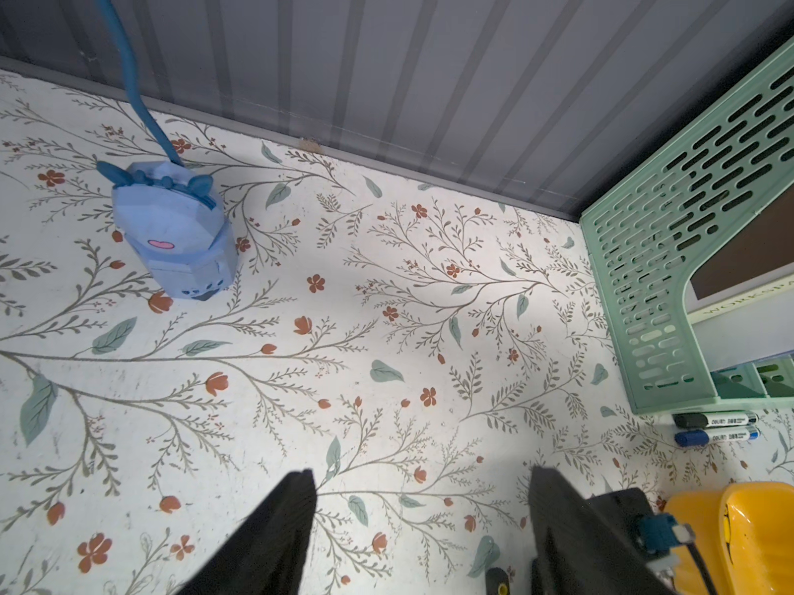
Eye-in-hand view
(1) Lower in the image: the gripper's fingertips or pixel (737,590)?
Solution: Pixel (737,590)
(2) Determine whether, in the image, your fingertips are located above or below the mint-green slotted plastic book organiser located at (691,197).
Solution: Below
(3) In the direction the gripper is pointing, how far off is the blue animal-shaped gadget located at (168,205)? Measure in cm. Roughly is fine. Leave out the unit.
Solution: 13
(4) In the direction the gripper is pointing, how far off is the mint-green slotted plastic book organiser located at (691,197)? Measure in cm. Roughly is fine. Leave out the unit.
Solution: 28
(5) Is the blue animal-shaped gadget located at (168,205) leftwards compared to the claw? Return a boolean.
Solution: True
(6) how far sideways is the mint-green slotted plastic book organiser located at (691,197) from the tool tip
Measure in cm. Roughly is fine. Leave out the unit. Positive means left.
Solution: -28
